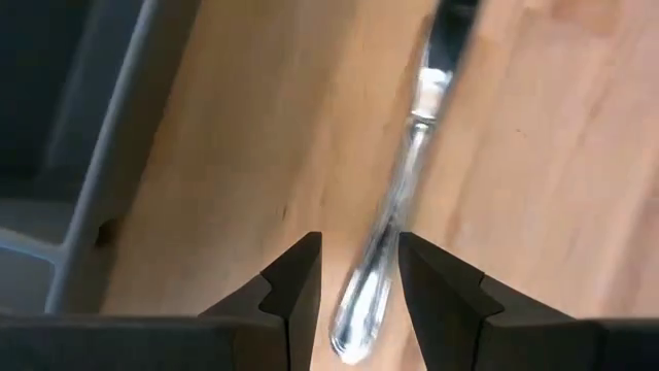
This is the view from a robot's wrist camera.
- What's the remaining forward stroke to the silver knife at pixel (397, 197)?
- 1.7 inches
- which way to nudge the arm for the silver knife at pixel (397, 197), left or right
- Right
